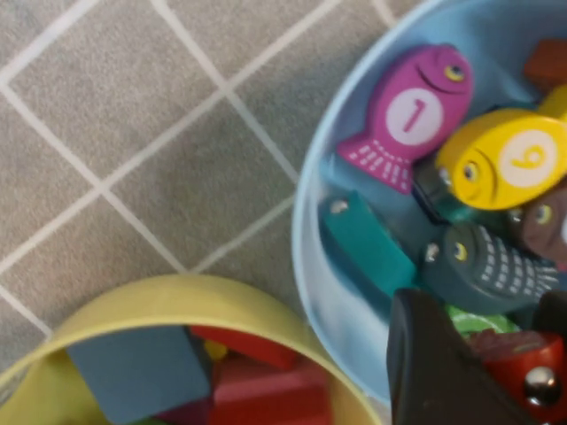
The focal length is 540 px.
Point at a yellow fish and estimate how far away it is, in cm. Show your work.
Position in the image: (505, 157)
Edges: (495, 111), (529, 200)
Span in pixels = √((529 - 495)² + (200 - 111)²) = 95 px
Real span ≈ 2.6 cm
Distance from the camera = focal length × real span / span in pixels = 540 × 2.6 / 95 = 14.8 cm
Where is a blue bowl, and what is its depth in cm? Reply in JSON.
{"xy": [497, 33], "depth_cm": 14.9}
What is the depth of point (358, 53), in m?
0.16
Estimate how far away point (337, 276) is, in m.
0.16
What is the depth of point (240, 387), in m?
0.17
